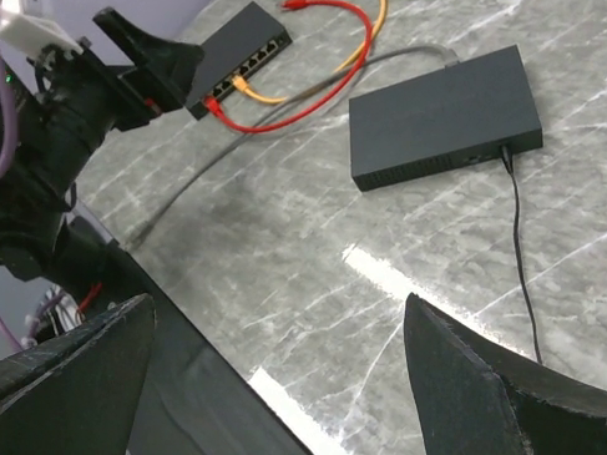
A string stretched from point (30, 107) to point (50, 97) would measure 1.4 inches.
The camera depth at point (309, 168) is 20.1 inches.
Taking point (305, 421) as the reference, point (152, 246) is farther away by 7.1 inches.
From point (152, 246) to point (117, 124) it is 6.0 inches.
Measured from the camera, point (30, 107) is 14.8 inches away.
In the real scene, point (305, 421) and point (309, 168) are separated by 9.8 inches, point to point.
Point (50, 97) has a depth from the camera of 16.1 inches.
